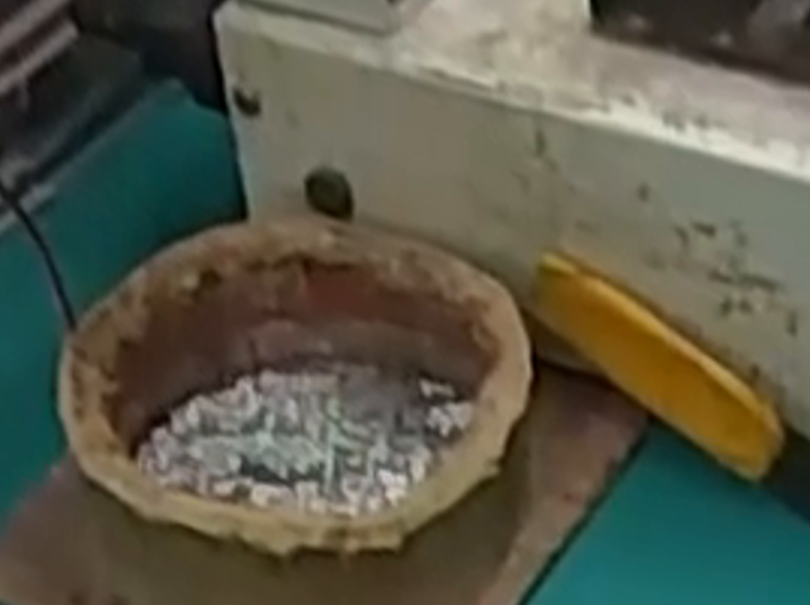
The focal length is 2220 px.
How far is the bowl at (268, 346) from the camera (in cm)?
40.8
